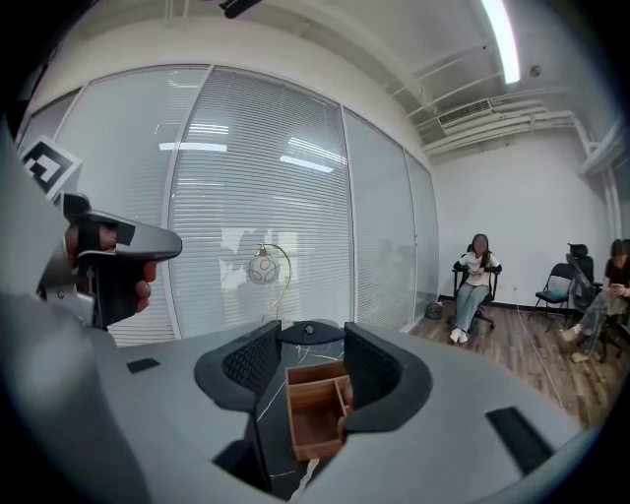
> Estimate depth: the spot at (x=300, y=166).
about 84.8 cm
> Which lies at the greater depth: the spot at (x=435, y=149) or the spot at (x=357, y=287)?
the spot at (x=435, y=149)
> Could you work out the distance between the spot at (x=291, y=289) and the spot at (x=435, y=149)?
about 311.8 cm
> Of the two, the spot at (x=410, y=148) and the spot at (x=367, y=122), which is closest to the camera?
the spot at (x=367, y=122)
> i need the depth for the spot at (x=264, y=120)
about 72.5 cm
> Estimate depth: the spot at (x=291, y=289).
about 81.3 cm
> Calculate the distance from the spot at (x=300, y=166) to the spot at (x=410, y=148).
about 193.1 cm
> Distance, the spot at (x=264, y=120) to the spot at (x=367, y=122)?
about 112.2 cm
